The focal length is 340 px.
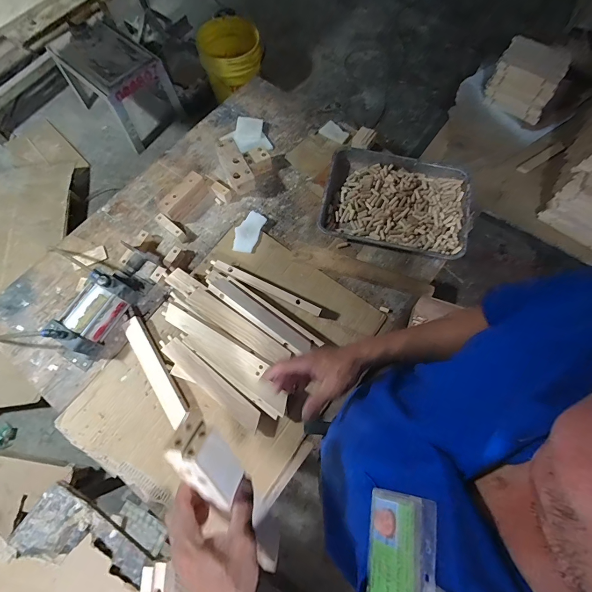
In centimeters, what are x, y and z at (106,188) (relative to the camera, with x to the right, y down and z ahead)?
(-109.6, -62.2, 194.5)

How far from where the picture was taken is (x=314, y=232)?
922 mm

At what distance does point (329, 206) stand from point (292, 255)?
0.590 ft

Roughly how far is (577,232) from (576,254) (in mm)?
116

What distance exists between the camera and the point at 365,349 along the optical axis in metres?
0.521

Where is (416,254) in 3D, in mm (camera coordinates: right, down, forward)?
(314, -109, 876)

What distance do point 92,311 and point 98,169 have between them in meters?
1.683

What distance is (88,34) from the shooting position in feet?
6.024

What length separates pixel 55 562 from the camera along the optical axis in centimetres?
61.7

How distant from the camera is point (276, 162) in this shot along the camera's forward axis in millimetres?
1009

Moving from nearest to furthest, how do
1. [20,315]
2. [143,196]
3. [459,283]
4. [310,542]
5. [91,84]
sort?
[20,315], [143,196], [310,542], [459,283], [91,84]

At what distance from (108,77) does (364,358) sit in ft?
6.917

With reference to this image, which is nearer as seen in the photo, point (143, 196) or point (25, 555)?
point (25, 555)

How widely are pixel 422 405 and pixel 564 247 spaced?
165.5 cm

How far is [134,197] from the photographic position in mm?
1004

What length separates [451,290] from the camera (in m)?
1.680

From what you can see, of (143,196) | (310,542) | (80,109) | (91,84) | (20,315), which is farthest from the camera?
(80,109)

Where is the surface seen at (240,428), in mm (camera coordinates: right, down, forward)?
(-127, 301, 765)

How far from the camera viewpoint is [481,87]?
166.7 cm

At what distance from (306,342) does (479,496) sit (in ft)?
1.825

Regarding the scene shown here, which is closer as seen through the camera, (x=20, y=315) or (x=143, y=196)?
(x=20, y=315)

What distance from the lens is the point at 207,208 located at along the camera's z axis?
100.2 centimetres

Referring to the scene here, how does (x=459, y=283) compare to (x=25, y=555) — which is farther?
(x=459, y=283)
